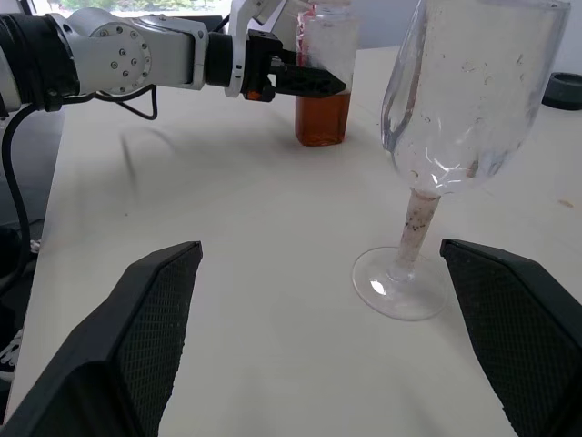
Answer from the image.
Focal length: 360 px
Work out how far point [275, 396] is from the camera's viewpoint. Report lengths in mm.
roughly 186 millimetres

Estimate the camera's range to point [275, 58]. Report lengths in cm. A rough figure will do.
roughly 34 centimetres

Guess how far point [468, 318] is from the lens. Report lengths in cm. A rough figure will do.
roughly 9 centimetres

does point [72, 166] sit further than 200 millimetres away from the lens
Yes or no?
yes

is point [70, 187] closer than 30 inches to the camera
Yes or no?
yes

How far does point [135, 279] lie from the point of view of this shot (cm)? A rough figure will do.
roughly 7 centimetres

